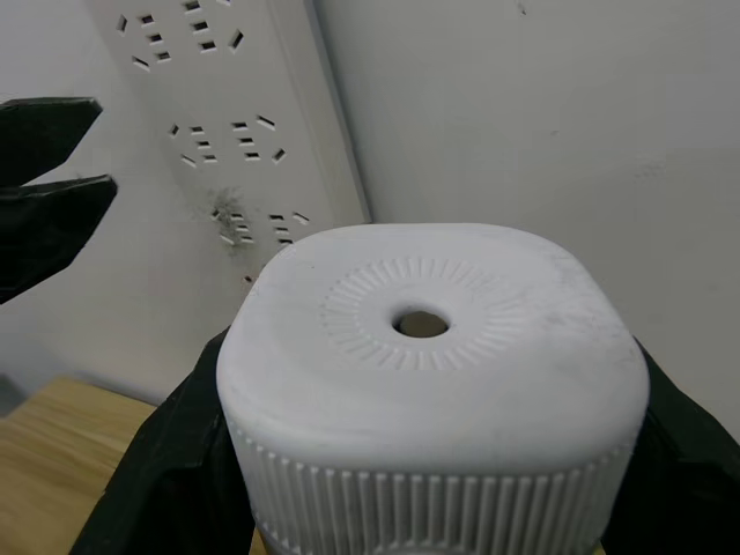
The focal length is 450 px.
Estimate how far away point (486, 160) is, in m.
0.178
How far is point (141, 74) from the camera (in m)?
0.183
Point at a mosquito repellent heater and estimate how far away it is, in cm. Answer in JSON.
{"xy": [433, 386], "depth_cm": 5.7}
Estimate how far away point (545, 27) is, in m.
0.142
